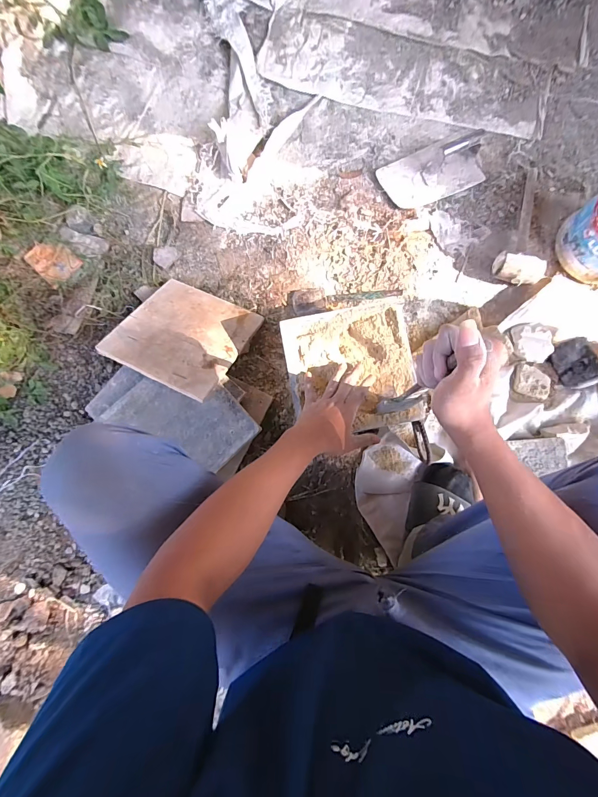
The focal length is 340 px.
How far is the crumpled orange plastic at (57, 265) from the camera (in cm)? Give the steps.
Edges: (35, 245), (70, 278)
Real size ≈ 11.2 cm
Apparent size = √((70 - 35)² + (278 - 245)²) = 48 px
Distance = focal length × real size / apparent size = 340 × 11.2 / 48 = 79.3 cm
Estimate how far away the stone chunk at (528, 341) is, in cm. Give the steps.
Edges: (508, 335), (553, 335)
Real size ≈ 9.7 cm
Apparent size = 553 - 508 = 45 px
Distance = focal length × real size / apparent size = 340 × 9.7 / 45 = 73.3 cm
